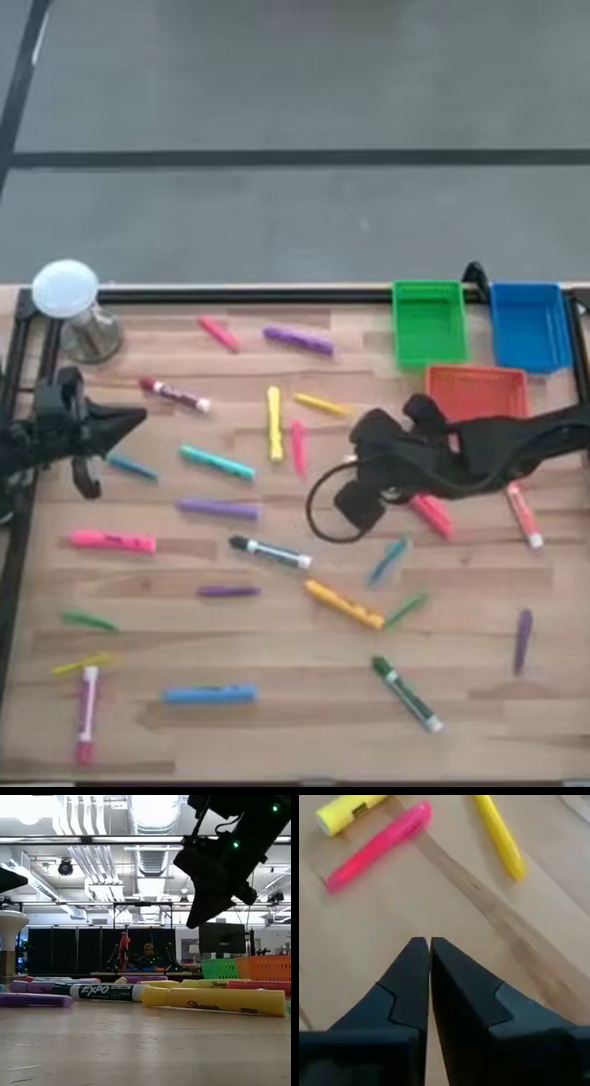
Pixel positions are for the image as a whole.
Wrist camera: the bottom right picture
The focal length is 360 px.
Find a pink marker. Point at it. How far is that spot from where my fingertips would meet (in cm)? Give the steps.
Where the fingertips would meet: pixel (435, 955), depth: about 10.9 cm
Pink marker: pixel (378, 847), depth: about 22.8 cm
Ahead = object depth - fingertip depth = 22.8 - 10.9 = 11.9 cm
Right of the fingertips: about -2.4 cm
Down from the fingertips: about -4.8 cm
Straight-line distance = sqrt(ahead^2 + right^2 + down^2) = sqrt(11.9^2 + (-2.4)^2 + (-4.8)^2) = 13.1 cm
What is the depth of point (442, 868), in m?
0.233
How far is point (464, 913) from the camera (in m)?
0.223
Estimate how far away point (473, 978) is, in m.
0.078
